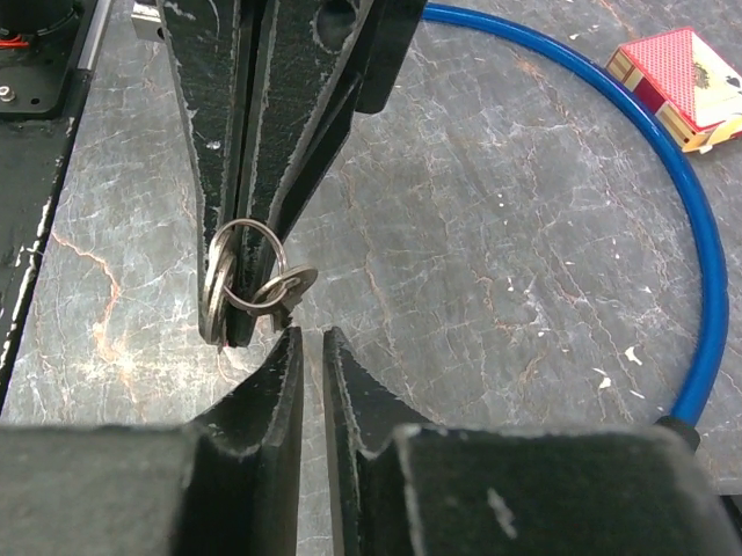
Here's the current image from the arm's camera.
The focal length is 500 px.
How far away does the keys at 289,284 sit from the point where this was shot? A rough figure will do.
Approx. 12 cm.
